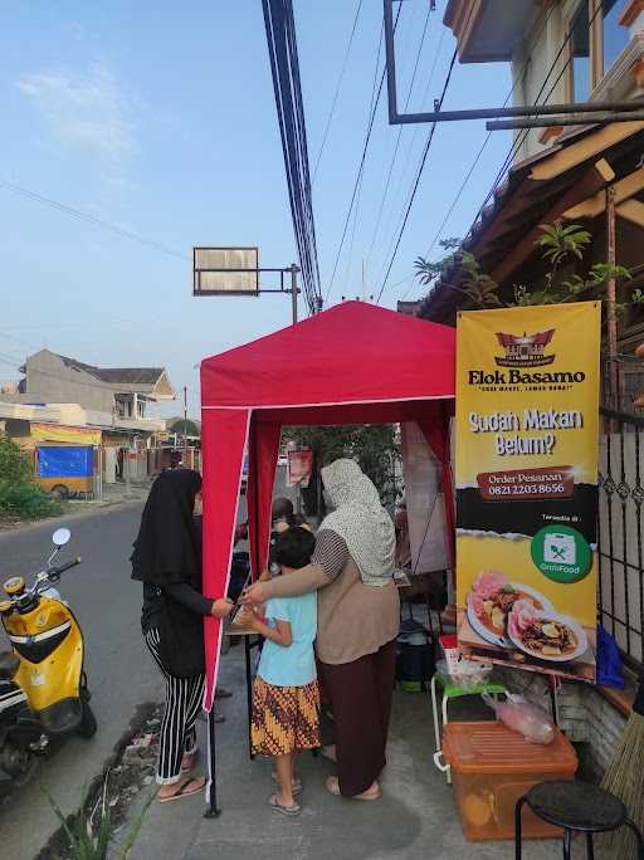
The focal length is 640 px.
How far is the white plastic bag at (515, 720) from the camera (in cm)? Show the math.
Edges: (484, 693), (554, 738)
True span ≈ 40.1 cm
Apparent span = sqrt((554 - 484)^2 + (738 - 693)^2) = 83 px
Distance = focal length * true span / apparent span = 640 * 40.1 / 83 = 309.2 cm
